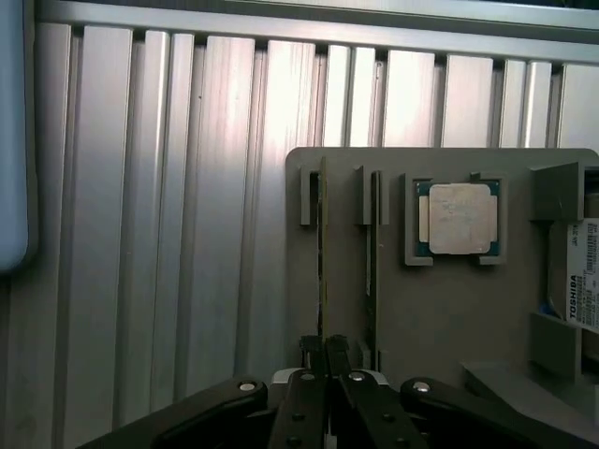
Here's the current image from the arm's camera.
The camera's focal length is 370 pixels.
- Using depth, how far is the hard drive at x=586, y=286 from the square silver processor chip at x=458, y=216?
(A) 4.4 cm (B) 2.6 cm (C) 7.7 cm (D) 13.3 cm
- (C) 7.7 cm
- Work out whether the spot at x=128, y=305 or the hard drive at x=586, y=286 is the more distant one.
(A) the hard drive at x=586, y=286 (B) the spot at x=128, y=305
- (B) the spot at x=128, y=305
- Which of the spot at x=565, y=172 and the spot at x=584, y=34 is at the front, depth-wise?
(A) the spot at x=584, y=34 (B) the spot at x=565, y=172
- (B) the spot at x=565, y=172
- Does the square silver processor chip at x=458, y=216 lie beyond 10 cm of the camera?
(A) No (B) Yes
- (B) Yes
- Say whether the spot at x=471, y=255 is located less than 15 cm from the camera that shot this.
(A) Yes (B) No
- (B) No
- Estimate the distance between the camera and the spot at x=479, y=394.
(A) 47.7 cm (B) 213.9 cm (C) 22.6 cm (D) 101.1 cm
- (C) 22.6 cm
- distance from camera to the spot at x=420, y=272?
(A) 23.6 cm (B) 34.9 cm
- (A) 23.6 cm
